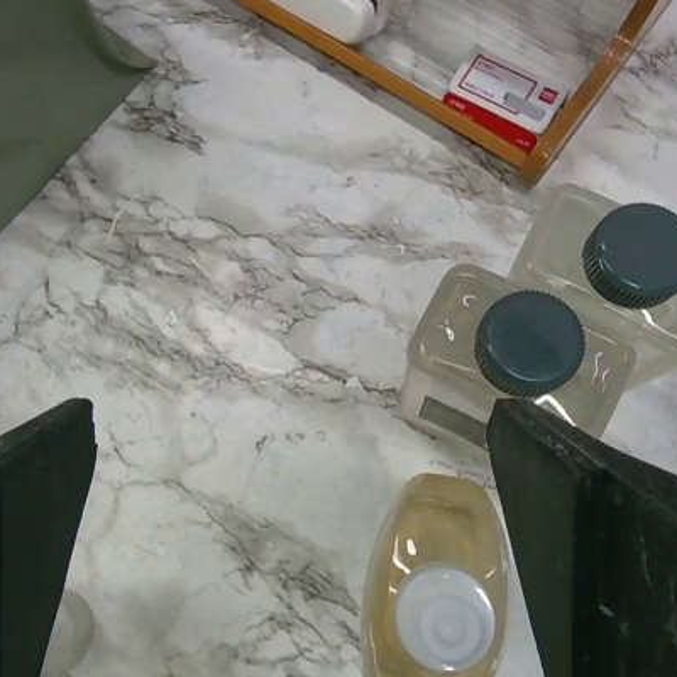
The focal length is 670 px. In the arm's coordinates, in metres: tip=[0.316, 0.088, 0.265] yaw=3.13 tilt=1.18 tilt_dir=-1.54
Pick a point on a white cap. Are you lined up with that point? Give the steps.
White cap: pixel (445, 620)
Where the gripper would land, going straight down: (347, 484)
Offset right in the picture ~ 0.037 m
Offset up in the picture ~ -0.052 m
Picture right, in the arm's axes = (cos(yaw), sin(yaw)) = (cos(3.13), sin(3.13)) = (-1.000, 0.012)
Picture up, in the arm's axes = (-sin(yaw), cos(yaw)) = (-0.012, -1.000)
Move = offset right * picture right + offset up * picture up = 0.037 * (-1.000, 0.012) + (-0.052) * (-0.012, -1.000) = (-0.036, 0.052) m
Goal = tip + move = (0.316, 0.088) + (-0.036, 0.052) = (0.280, 0.140) m
Distance to move = sqrt((-0.036)**2 + 0.052**2) = 0.063 m
Lined up (within 0.02 m)? 0.063 >= 0.02, so no
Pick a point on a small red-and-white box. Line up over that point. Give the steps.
Small red-and-white box: pixel (510, 100)
Where the gripper would land, going straight down: (347, 484)
Offset right in the picture ~ 0.110 m
Offset up in the picture ~ 0.231 m
Picture right, in the arm's axes = (cos(yaw), sin(yaw)) = (cos(3.13), sin(3.13)) = (-1.000, 0.012)
Picture up, in the arm's axes = (-sin(yaw), cos(yaw)) = (-0.012, -1.000)
Move = offset right * picture right + offset up * picture up = 0.110 * (-1.000, 0.012) + 0.231 * (-0.012, -1.000) = (-0.113, -0.230) m
Goal = tip + move = (0.316, 0.088) + (-0.113, -0.230) = (0.203, -0.142) m
Distance to move = sqrt((-0.113)**2 + (-0.230)**2) = 0.256 m
Lined up before the move (within 0.02 m)? 0.256 >= 0.02, so no
